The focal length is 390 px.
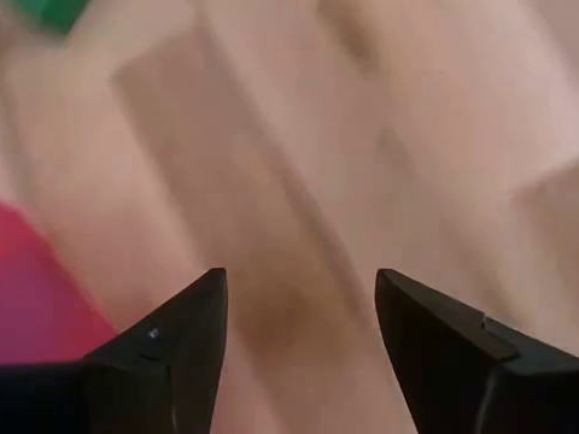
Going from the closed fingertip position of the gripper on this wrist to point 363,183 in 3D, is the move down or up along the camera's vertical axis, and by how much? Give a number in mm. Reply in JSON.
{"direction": "up", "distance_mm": 29}

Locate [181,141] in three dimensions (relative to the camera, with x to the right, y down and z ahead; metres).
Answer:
(-0.038, -0.026, 0.135)

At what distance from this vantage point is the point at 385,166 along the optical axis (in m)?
0.13

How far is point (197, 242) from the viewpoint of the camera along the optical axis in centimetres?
13.3

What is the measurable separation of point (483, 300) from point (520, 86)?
68 millimetres

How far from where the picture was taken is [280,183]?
0.13 meters

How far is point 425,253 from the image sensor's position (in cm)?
12.6

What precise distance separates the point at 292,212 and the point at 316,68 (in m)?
0.05

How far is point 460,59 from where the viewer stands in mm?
126

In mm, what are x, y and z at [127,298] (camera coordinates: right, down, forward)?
(-57, 29, 135)

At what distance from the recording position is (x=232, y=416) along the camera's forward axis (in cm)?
13.1

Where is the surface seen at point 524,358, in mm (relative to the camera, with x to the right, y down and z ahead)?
(36, 22, 62)

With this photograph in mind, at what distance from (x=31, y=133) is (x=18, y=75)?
0.02 m

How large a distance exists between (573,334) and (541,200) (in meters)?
0.04

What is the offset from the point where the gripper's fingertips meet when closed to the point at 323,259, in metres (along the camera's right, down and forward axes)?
(0.004, -0.005, 0.019)

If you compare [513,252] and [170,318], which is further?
[513,252]

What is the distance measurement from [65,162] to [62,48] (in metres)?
0.04

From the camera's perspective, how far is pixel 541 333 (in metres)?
0.12

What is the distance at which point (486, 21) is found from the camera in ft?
0.41

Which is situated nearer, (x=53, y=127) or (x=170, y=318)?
(x=170, y=318)

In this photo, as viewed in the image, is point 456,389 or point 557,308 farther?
point 557,308

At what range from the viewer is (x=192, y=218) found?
0.13 meters

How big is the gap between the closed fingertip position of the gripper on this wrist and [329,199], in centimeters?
3.2

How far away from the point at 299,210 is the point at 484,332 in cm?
7.1

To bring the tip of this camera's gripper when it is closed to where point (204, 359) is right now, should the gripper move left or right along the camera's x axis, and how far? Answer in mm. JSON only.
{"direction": "left", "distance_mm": 24}
